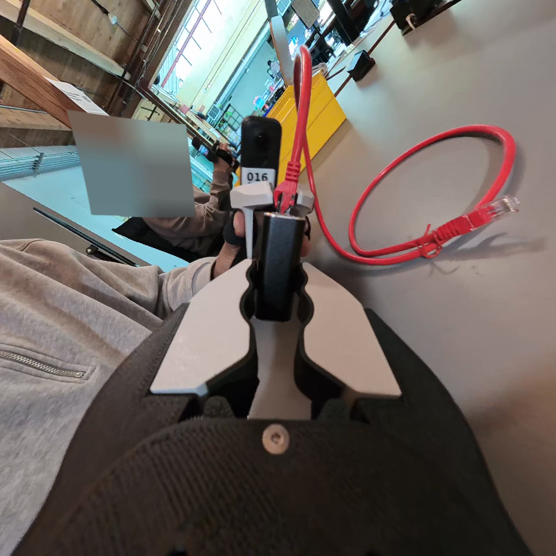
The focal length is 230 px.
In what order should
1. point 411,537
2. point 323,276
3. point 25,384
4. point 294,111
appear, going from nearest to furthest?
point 411,537 < point 323,276 < point 25,384 < point 294,111

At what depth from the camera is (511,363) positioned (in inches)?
4.44

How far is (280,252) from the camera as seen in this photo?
0.395ft

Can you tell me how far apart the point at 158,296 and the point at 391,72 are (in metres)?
0.607

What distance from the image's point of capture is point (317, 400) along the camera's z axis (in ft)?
0.246

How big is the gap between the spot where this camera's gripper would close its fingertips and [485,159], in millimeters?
191

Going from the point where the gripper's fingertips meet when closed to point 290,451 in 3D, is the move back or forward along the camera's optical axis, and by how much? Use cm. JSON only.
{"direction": "back", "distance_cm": 9.7}

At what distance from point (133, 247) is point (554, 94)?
4.339 meters

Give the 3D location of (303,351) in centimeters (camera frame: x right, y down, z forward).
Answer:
(0.8, 2.4, 7.5)

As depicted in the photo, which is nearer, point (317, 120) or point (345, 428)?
point (345, 428)

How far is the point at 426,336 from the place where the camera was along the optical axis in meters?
0.149

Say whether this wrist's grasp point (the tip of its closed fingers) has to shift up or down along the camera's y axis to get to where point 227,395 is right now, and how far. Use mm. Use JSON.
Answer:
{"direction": "down", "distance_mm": 42}

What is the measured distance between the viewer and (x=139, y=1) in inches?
160.15

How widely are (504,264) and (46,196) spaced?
4896mm

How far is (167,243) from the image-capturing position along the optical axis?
1171mm

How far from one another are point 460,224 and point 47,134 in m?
6.008

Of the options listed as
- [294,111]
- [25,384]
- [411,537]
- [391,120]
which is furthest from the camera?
[294,111]

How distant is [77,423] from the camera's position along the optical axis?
221 mm

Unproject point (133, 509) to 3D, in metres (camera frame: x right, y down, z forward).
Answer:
(-0.025, 0.040, 0.041)

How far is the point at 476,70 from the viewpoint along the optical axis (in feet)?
0.833

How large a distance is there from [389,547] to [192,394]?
0.163ft

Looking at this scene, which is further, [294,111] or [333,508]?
[294,111]

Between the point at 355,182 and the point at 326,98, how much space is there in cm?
27.3

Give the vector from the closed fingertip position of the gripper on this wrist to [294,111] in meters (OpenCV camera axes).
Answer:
(0.035, -0.330, 0.325)

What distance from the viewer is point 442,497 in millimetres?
43

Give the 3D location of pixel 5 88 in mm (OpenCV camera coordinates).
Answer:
(-3546, -2462, 3034)

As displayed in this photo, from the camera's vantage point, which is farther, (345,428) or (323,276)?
(323,276)
